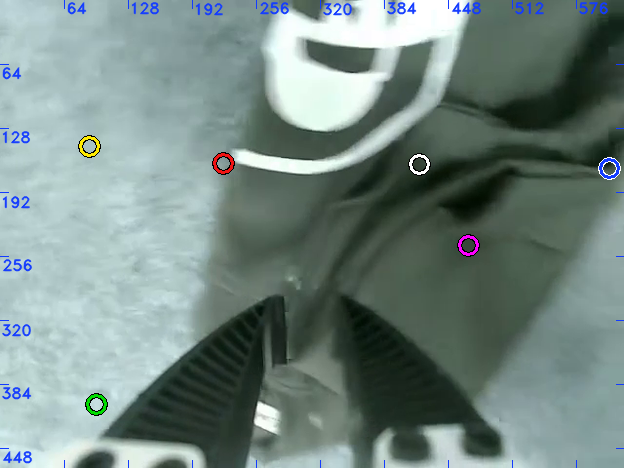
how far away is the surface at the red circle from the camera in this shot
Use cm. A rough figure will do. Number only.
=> 17
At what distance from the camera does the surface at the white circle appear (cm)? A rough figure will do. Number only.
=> 16
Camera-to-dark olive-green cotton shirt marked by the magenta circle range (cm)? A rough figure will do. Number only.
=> 16
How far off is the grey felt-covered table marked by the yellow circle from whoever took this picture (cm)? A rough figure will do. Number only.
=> 18
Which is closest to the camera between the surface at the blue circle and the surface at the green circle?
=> surface at the blue circle
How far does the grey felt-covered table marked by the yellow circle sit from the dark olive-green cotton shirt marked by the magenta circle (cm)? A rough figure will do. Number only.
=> 15
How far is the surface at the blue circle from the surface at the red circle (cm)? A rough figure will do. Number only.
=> 14
